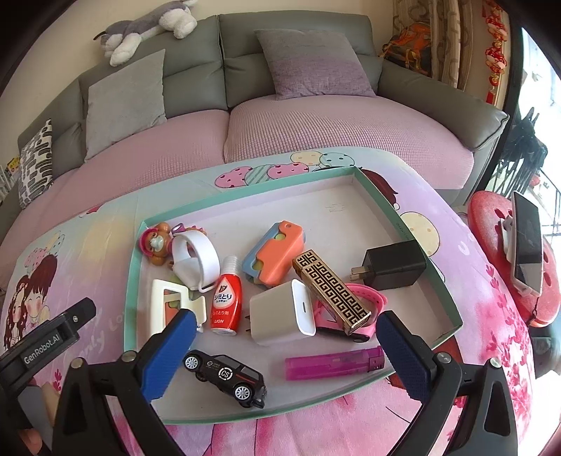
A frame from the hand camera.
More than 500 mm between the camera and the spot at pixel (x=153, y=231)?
no
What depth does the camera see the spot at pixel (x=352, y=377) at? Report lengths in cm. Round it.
roughly 15 cm
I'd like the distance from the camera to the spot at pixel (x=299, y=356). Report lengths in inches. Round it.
roughly 6 in
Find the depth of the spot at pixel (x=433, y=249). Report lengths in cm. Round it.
roughly 21 cm
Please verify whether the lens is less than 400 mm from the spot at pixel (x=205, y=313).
yes
